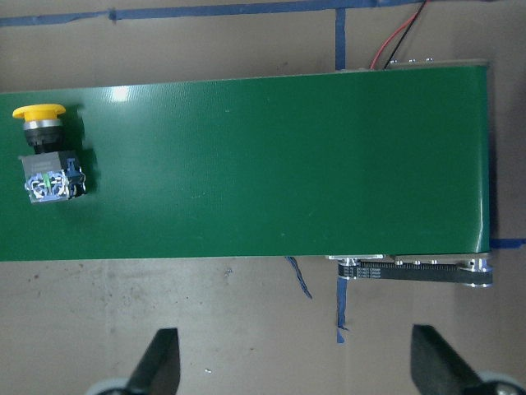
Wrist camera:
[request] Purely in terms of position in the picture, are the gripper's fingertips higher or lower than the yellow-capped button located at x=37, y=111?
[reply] Lower.
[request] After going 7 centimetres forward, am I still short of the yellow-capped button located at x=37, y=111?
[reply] Yes.
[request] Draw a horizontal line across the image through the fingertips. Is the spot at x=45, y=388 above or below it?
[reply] Below.
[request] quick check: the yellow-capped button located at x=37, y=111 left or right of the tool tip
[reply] Left.
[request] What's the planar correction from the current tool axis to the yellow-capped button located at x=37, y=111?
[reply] 19.9 centimetres left and 11.5 centimetres up.
